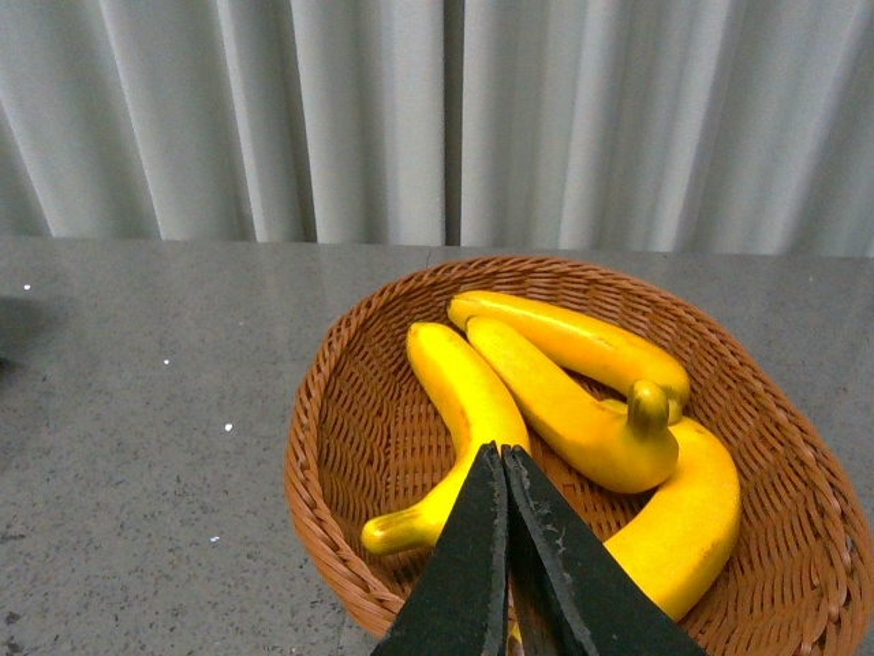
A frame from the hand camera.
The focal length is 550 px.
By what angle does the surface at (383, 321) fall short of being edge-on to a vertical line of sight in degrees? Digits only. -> 17
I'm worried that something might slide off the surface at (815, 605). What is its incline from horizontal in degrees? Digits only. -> 63
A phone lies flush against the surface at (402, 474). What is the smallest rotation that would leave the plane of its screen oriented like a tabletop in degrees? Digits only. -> 2
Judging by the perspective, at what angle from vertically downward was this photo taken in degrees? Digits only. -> 60
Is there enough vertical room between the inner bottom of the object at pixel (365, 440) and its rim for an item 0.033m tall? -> Yes.
